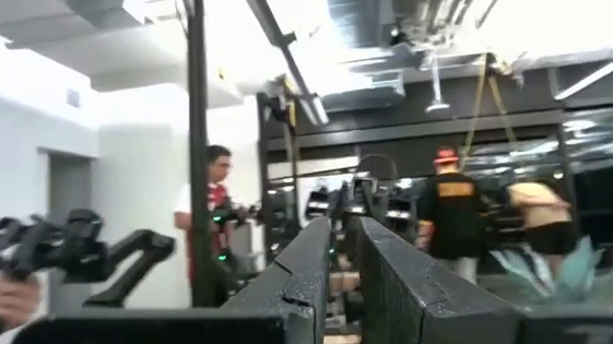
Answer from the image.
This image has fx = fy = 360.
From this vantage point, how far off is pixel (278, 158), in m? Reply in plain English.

Along the camera's viewing axis, pixel (278, 158) is 3.60 m out.

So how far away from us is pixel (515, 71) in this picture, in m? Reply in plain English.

Pixel (515, 71) appears at a camera distance of 3.59 m.

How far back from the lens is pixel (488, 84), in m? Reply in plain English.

Pixel (488, 84) appears at a camera distance of 3.64 m.

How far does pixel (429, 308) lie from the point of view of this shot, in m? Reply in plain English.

The camera's distance to pixel (429, 308) comes out to 0.06 m.

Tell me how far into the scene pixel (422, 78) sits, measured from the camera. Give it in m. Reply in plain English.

From the lens, pixel (422, 78) is about 3.68 m away.

